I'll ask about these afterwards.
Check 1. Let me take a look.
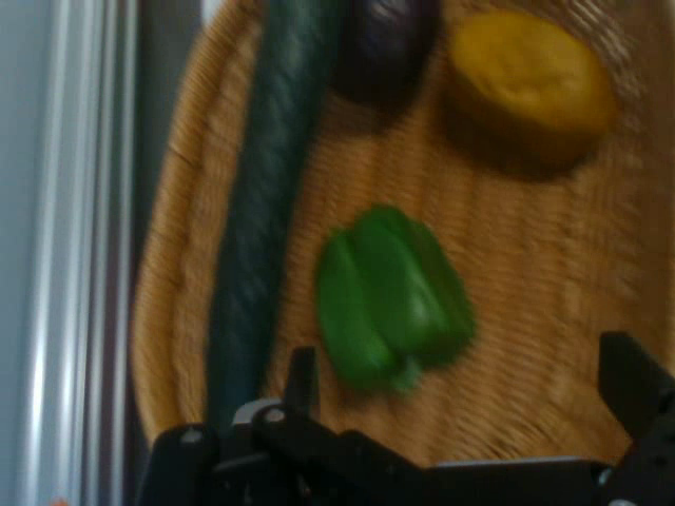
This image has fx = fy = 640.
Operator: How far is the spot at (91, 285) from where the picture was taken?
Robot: approximately 0.429 m
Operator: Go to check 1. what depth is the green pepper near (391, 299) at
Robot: approximately 0.302 m
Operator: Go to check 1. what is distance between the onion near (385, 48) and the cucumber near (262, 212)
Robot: approximately 0.118 m
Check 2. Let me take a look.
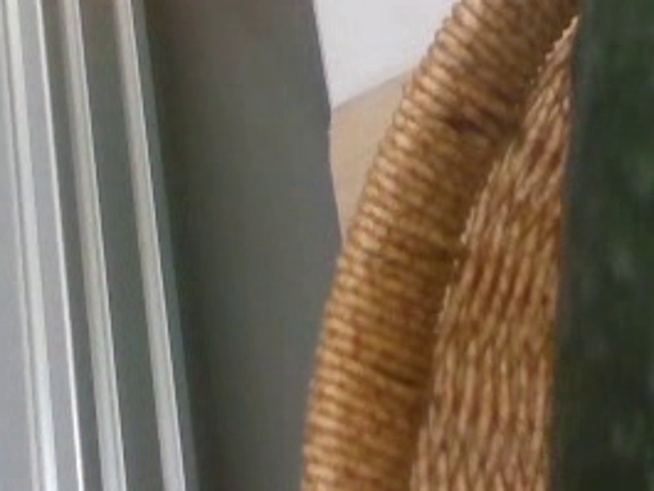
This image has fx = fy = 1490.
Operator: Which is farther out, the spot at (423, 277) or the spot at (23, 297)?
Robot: the spot at (23, 297)
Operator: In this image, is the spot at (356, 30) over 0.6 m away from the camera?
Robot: no
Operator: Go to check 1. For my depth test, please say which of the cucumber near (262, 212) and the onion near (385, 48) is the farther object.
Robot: the onion
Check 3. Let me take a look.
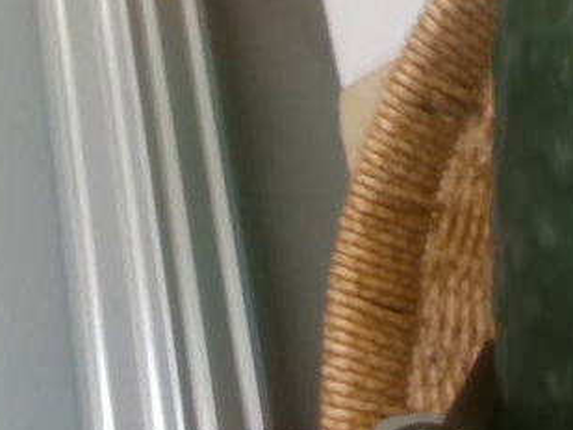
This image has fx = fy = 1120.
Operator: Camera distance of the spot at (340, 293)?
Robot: approximately 0.258 m
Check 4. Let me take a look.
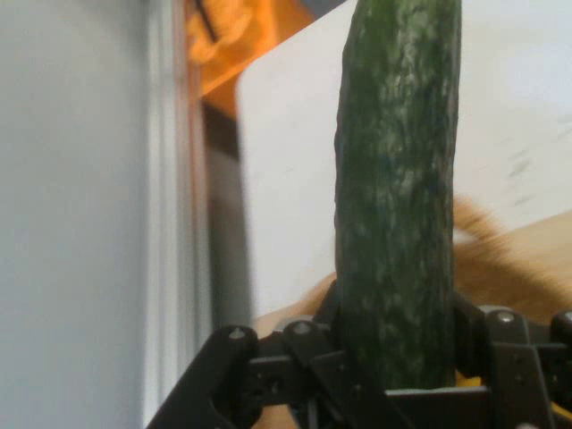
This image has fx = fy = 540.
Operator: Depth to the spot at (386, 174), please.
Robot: approximately 0.136 m
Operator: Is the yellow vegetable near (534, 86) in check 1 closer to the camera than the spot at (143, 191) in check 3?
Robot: yes
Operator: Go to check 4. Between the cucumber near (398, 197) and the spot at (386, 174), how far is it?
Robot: approximately 0.007 m
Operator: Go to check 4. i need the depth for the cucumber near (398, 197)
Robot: approximately 0.135 m
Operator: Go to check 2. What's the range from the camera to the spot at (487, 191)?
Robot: approximately 0.274 m
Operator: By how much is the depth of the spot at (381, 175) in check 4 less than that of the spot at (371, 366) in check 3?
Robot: 0.120 m
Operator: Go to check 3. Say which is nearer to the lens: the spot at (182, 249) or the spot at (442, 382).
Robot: the spot at (442, 382)
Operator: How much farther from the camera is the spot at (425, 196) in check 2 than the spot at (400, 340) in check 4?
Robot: 0.135 m
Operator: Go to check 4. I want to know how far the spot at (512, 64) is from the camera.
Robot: approximately 0.410 m
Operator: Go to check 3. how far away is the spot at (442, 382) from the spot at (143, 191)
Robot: approximately 0.195 m
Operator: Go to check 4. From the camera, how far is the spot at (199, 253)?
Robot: approximately 0.626 m
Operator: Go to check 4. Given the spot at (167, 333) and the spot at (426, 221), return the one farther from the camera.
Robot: the spot at (167, 333)
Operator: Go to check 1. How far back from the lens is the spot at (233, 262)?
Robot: approximately 0.291 m
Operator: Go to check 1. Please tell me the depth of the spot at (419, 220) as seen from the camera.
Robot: approximately 0.357 m
